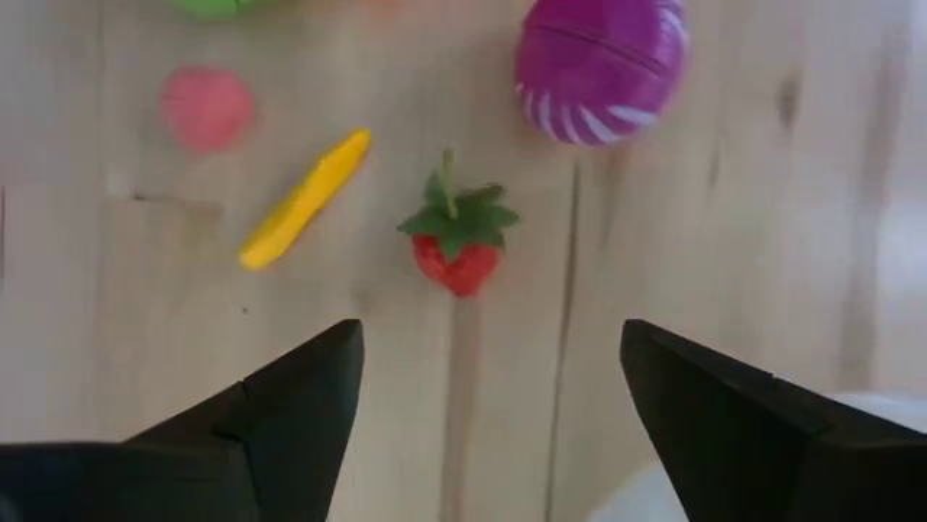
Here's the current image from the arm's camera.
Q1. how much do i slide the jaws over and up or down so they're lined up on the strawberry at (455, 226)
Report lengths in cm.
A1. left: 1.3 / up: 1.1

Q2. From the wrist camera view, is the magenta ball at (603, 48) on the gripper's left side?
A2. no

Q3. Along the approach axis only, how far from the fingertips to the strawberry at (455, 226) (cm)? Leave out the unit.
A3. 5.8

Q4. how far in front of the tool tip is the magenta ball at (603, 48), along the approach
Report lengths in cm. Leave out the unit.
A4. 5.2

